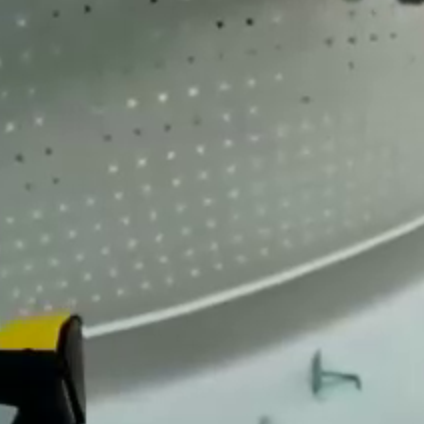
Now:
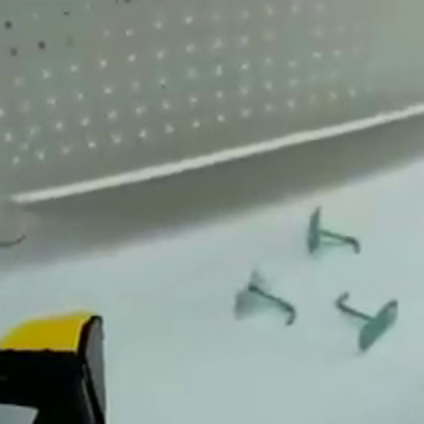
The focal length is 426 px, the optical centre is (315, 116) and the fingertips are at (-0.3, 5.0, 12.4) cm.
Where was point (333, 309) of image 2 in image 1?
out of view
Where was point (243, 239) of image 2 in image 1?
[248, 384]
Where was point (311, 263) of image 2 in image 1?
[314, 404]
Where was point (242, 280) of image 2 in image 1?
out of view
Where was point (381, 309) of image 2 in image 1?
out of view
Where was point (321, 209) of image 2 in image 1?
[322, 349]
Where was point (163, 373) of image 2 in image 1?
out of view
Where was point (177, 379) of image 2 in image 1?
out of view
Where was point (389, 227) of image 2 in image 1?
[390, 358]
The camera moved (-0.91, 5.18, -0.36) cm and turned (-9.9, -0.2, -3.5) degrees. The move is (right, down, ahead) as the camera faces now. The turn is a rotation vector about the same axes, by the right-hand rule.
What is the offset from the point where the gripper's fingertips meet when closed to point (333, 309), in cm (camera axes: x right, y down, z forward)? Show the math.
In image 1: out of view, so can't triangulate
Estimated depth ≈ 28.7 cm
Right of the camera ≈ 1.2 cm
Down from the camera ≈ 13.9 cm
Offset = (right, down, depth) - fingertips = (1.2, 13.9, 28.7) - (-0.3, 5.0, 12.4) = (1.5, 8.9, 16.3) cm
Is that point where the fingertips would close? no
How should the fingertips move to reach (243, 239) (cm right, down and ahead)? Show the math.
In image 1: (248, 384)
Lens distortion: too large to triangulate
Estimated depth ≈ 34.1 cm
Right of the camera ≈ -6.1 cm
Down from the camera ≈ 10.2 cm
Offset = (right, down, depth) - fingertips = (-6.1, 10.2, 34.1) - (-0.3, 5.0, 12.4) = (-5.8, 5.2, 21.7) cm
Is that point where the fingertips would close? no
